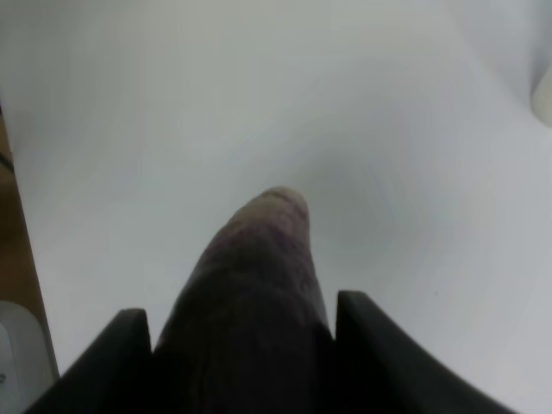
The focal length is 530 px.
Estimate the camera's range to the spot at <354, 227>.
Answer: Approx. 40.6 centimeters
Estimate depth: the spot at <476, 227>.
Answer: Approx. 40.0 centimeters
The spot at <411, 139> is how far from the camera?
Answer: Approx. 43.3 centimeters
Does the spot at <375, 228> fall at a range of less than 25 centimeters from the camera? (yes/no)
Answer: No
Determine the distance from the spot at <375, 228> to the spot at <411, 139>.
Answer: Approx. 8.5 centimeters
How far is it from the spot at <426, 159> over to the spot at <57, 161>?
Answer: Approx. 30.5 centimeters
